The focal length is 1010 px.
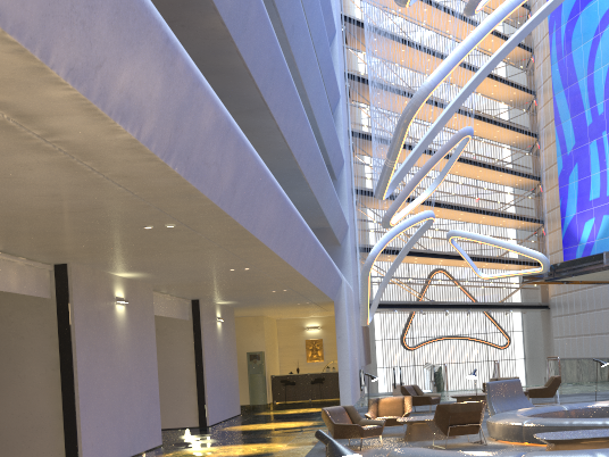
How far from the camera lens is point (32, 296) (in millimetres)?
16598

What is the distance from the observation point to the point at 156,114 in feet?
27.5

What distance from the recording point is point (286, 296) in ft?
93.4

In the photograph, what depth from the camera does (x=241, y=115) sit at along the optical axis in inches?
836

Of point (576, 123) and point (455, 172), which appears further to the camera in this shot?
point (455, 172)

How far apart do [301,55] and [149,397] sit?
353 inches

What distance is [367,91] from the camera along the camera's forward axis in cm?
4839

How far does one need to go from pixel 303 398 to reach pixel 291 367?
4614 millimetres

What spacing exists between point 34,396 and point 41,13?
11607 millimetres

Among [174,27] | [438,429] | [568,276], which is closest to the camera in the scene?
[174,27]

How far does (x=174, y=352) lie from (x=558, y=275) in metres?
17.4

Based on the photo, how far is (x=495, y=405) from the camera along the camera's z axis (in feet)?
61.2

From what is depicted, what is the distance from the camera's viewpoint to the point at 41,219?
12.0m

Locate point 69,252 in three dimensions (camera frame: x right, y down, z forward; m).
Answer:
(-3.48, 0.38, 15.33)

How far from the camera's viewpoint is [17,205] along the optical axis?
428 inches

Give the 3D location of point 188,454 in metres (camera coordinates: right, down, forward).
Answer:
(-2.21, 4.26, 18.93)

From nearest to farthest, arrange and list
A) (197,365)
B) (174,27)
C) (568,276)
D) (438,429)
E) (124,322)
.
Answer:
(174,27)
(438,429)
(124,322)
(197,365)
(568,276)

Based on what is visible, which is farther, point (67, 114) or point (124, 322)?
point (124, 322)

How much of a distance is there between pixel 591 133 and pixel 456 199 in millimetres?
13972

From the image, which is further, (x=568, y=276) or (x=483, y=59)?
(x=483, y=59)

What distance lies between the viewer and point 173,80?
27.8ft

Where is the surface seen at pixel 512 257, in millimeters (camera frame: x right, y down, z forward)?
(11825, 1611, 56696)

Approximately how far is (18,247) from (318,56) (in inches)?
782
